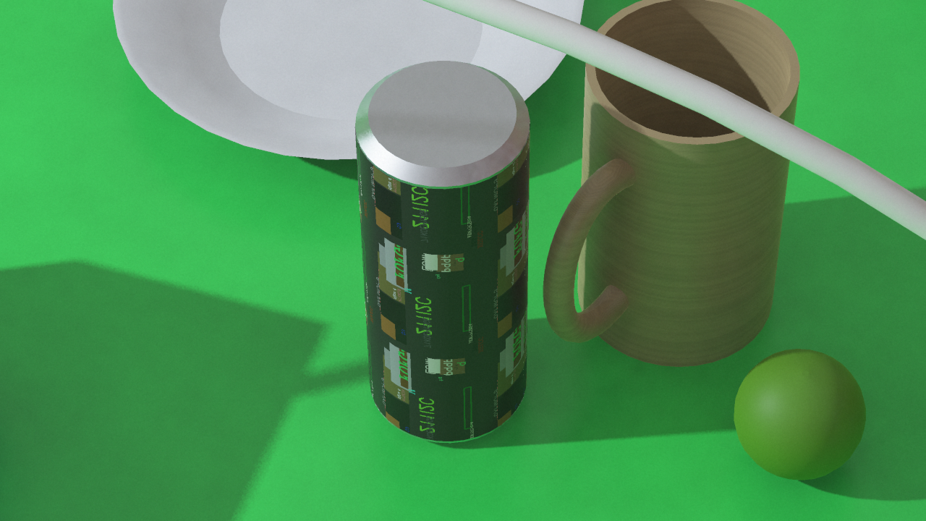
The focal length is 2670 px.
Is the separation between the can @ (445, 247) and the camera under 200 cm? Answer in JSON.
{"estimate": true}
Say how far the ball @ (799, 414) is from the mug @ (676, 196). Report lengths in cm. Answer in JSON.
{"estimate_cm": 8.0}
Say the depth of the ball @ (799, 414). Report lengths in cm. Answer in JSON.
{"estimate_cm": 85.2}
